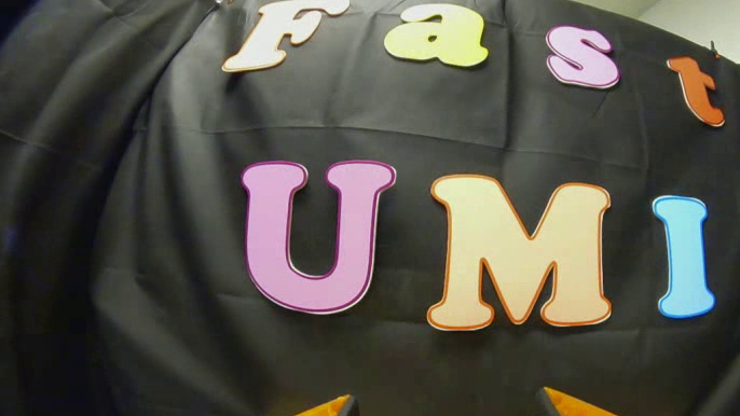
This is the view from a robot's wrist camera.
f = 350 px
what's the real distance pixel x=444, y=64 to pixel x=679, y=260
A rough figure will do. Write numbers in words.
Answer: six hundred seventy-five millimetres
Distance of pixel x=519, y=73 relative to pixel x=297, y=5? A rough figure will do. Write numbers in words.
Answer: six hundred twenty-six millimetres
Work out how far pixel x=381, y=199 is from the camera's viewpoint. A rough figure will do. Write numbers in words.
Answer: six hundred four millimetres
Say the depth of pixel x=679, y=260. A rough figure will do. Write numbers in words.
Answer: four hundred sixty-four millimetres
distance camera pixel x=519, y=73
A rough figure will do. Write numbers in words.
Answer: six hundred forty-three millimetres
Is pixel x=407, y=152 more than 300 millimetres from where the picture was taken? Yes or no?
Answer: yes
depth from camera for pixel x=297, y=5
A rough figure will do. Write numbers in words.
Answer: seven hundred eighty-five millimetres
